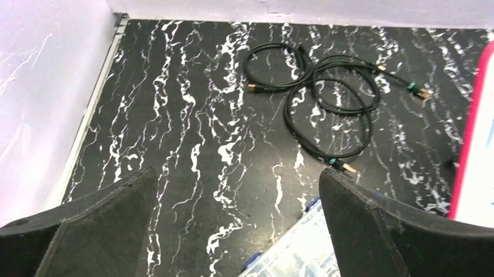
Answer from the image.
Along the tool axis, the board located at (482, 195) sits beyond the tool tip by 7cm.
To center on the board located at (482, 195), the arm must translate right.
